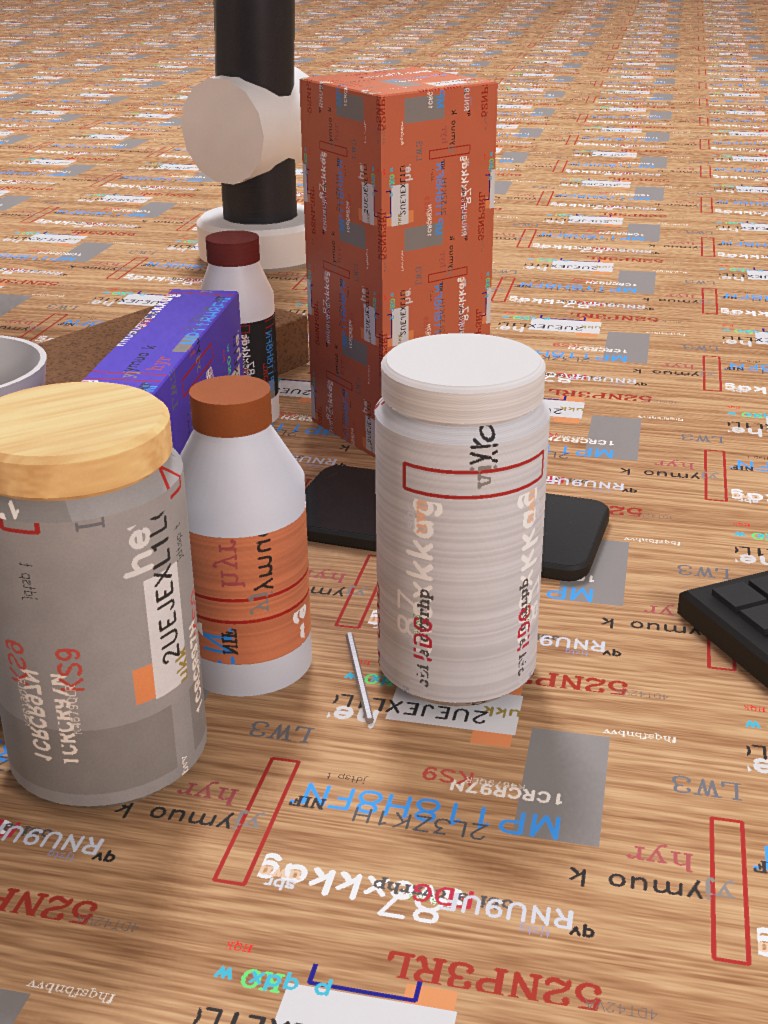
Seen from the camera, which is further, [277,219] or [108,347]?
[277,219]

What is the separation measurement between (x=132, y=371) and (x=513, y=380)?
207mm

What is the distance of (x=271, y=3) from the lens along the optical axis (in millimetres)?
948

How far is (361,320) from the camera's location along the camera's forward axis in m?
0.67

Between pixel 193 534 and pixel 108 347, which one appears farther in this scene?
pixel 108 347

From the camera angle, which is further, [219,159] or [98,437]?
[219,159]

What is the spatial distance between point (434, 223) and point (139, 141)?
1.00 metres

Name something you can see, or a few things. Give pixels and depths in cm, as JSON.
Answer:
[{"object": "bottle", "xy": [246, 540], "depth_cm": 46.3}]

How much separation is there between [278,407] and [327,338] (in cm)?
6.6

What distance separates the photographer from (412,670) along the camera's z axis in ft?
1.57

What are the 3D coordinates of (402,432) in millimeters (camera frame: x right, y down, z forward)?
(7, -28, 438)

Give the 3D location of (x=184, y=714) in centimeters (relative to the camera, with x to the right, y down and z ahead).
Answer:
(-6.9, 7.0, 43.4)

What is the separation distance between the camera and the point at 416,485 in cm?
44.2

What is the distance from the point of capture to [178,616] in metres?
0.42

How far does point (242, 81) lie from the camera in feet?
3.18

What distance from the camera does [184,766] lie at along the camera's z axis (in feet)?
1.45

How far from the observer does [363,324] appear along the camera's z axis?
66.6cm

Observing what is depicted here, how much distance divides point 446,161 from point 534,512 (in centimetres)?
25.4
